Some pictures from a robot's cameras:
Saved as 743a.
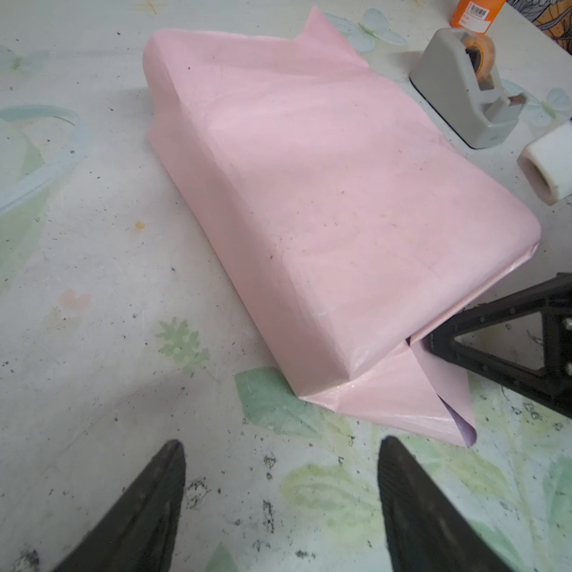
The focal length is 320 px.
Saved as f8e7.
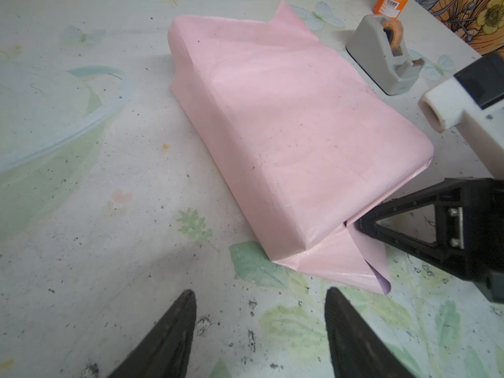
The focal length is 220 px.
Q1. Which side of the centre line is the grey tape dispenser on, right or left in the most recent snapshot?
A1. right

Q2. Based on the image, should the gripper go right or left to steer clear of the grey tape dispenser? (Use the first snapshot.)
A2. left

